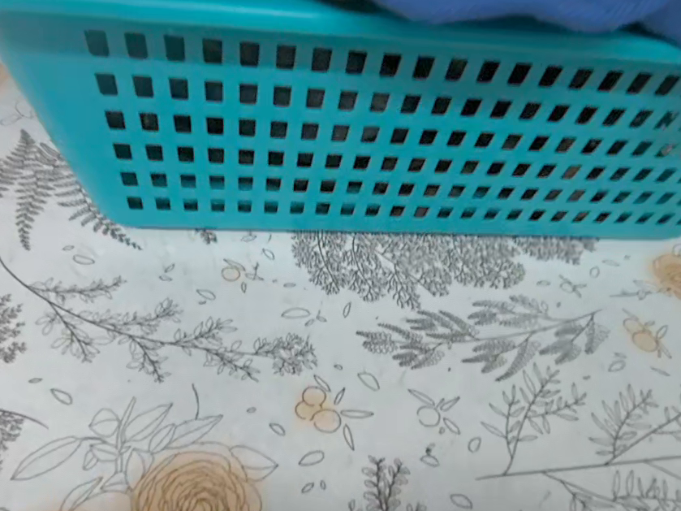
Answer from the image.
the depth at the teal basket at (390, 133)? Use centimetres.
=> It's roughly 19.9 cm from the lens.
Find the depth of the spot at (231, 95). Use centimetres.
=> Looks like 17.8 cm.
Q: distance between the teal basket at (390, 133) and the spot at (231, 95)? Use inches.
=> Roughly 2.2 in.
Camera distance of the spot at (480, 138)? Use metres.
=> Looks like 0.213 m.
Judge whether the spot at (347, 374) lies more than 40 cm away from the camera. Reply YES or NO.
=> NO
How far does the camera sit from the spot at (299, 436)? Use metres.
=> I'd estimate 0.181 m.
